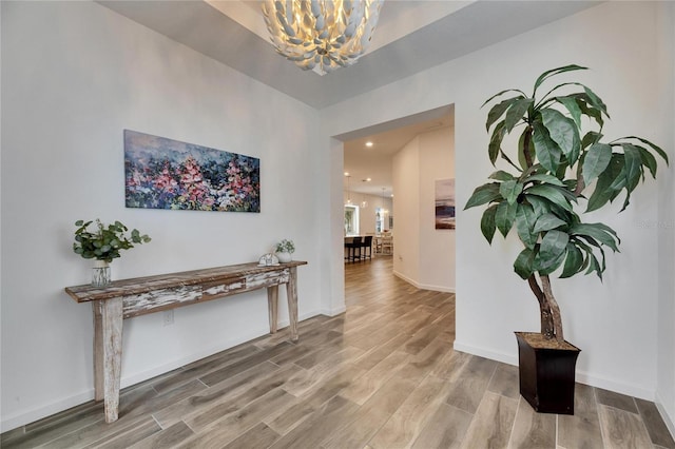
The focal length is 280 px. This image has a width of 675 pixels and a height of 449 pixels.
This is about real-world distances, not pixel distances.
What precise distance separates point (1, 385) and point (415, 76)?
3928 mm

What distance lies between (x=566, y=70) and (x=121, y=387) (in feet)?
11.6

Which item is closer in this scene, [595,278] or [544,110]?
[544,110]

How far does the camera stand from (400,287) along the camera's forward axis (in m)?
5.39

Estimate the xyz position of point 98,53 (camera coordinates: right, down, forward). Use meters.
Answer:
(-1.72, -1.24, 2.02)

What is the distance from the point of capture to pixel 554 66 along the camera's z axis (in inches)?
86.5

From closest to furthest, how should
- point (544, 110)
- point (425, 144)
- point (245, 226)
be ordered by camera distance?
1. point (544, 110)
2. point (245, 226)
3. point (425, 144)

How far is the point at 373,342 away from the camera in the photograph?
2.85 metres

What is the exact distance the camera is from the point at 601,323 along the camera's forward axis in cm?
202

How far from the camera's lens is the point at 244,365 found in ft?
7.88

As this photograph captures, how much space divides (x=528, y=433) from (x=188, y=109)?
11.1 feet

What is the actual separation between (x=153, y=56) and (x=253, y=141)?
1063mm

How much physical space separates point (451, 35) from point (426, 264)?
3744 millimetres

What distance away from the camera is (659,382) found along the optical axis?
1.80 meters

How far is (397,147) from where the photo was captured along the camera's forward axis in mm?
6102

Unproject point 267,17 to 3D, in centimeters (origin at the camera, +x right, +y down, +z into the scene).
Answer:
(-43, -126, 170)

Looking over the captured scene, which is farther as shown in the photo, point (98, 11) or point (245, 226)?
point (245, 226)

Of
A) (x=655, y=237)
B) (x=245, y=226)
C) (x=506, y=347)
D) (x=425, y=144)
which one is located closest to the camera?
(x=655, y=237)

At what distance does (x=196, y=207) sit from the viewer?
2.52 metres

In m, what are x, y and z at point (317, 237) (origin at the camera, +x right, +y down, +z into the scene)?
(-0.26, 0.18, 3.79)

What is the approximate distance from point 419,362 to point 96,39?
139 inches

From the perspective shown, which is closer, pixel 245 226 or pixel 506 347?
pixel 506 347

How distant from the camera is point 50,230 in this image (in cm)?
181
